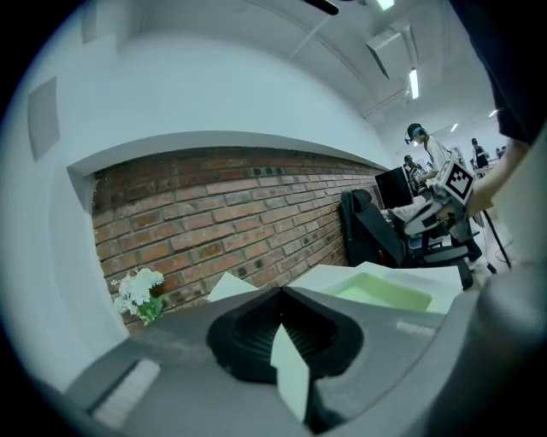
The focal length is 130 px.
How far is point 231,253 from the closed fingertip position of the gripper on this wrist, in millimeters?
415

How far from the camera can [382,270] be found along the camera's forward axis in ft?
1.026

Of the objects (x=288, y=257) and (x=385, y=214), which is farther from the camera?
(x=385, y=214)

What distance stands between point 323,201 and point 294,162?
31.5cm

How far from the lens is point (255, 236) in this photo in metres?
0.542

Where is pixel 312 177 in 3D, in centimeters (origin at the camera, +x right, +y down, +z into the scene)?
(23.4, -30.7, 81.3)

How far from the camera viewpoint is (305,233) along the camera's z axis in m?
0.689

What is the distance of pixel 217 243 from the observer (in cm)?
45.7

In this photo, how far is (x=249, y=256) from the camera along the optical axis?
1.681 ft

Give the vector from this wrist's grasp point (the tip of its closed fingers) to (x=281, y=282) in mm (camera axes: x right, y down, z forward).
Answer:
(13, 215, 451)

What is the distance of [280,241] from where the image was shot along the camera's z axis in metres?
0.599

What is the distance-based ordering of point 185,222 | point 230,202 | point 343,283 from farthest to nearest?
point 230,202
point 185,222
point 343,283

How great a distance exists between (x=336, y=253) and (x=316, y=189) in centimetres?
44.7

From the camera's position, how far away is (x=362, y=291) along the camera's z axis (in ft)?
1.103

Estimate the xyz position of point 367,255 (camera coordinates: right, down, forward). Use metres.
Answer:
(0.580, 0.208, 0.725)

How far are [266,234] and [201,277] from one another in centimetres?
31.3

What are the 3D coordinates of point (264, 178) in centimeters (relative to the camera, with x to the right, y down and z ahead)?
(-6.1, -22.0, 61.7)

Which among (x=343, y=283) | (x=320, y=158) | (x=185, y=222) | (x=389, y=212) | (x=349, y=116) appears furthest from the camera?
(x=349, y=116)

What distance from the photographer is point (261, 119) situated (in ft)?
1.580

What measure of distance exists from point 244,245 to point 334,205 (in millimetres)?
702

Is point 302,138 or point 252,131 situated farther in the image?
point 302,138

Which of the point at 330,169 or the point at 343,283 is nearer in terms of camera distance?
the point at 343,283

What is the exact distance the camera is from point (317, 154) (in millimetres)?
903

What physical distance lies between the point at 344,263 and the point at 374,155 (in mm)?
1707

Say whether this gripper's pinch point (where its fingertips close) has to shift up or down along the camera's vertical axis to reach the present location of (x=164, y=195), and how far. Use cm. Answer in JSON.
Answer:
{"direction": "up", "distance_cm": 15.8}

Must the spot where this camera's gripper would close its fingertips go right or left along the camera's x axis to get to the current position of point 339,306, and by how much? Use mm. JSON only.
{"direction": "right", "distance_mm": 30}

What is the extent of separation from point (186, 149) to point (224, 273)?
53.4cm
